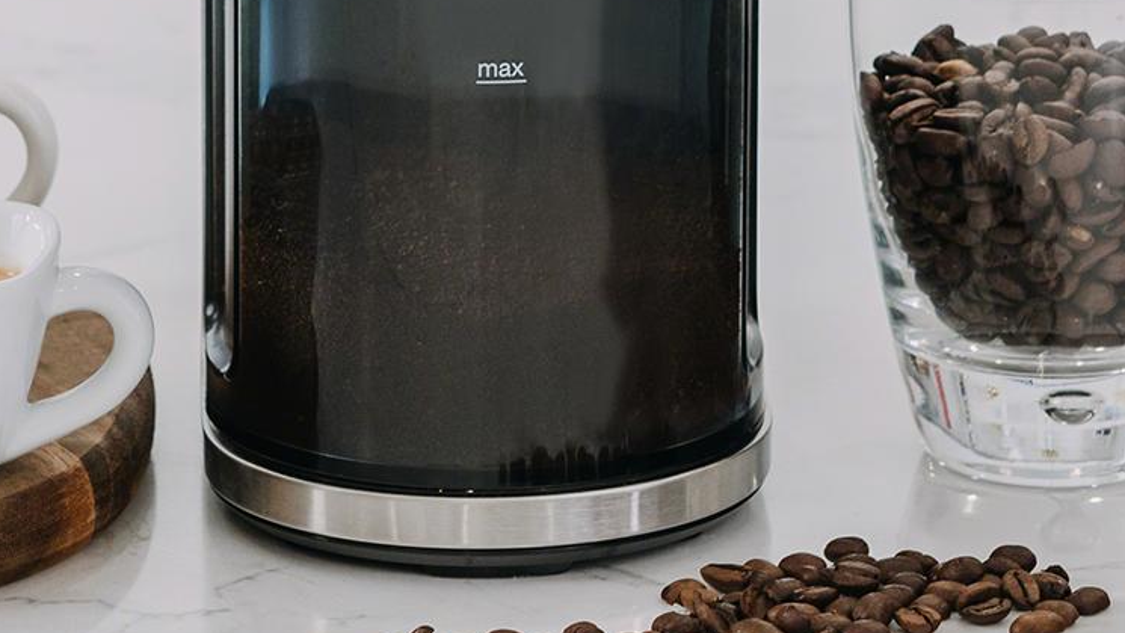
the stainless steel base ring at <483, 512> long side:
9.7 cm
